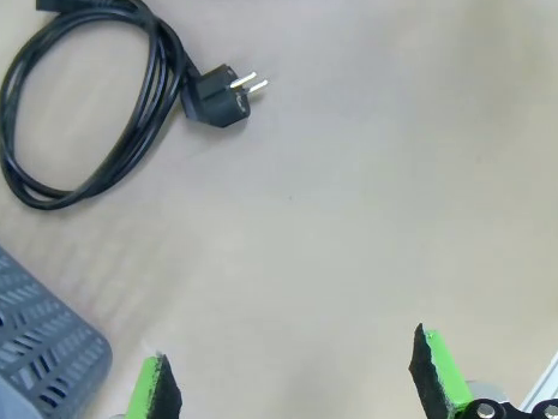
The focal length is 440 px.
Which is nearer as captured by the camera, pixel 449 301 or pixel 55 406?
pixel 55 406

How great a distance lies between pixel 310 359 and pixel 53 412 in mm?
178

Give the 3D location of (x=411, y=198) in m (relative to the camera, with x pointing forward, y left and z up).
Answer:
(0.293, -0.091, 0.008)

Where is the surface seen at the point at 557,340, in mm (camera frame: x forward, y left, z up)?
(298, -231, -105)

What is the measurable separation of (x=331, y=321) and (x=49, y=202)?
0.216 metres

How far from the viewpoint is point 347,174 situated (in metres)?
0.292

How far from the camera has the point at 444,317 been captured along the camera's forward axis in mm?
295

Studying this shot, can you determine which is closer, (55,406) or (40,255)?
(55,406)

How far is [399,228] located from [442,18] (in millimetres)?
162

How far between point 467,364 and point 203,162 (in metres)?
0.246

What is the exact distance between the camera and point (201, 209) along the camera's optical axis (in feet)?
0.957

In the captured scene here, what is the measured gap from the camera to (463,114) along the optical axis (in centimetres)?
29.2

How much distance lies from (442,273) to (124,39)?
0.286 meters

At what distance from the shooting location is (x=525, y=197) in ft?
0.964

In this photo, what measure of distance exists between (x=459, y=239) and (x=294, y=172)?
0.127 meters

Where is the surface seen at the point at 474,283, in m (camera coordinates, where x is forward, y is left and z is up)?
(0.295, -0.144, -0.053)

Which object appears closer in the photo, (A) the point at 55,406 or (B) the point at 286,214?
(A) the point at 55,406

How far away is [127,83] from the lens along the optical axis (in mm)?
289

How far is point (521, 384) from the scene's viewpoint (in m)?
0.298

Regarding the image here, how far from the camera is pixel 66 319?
27.5 centimetres

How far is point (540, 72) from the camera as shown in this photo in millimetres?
291
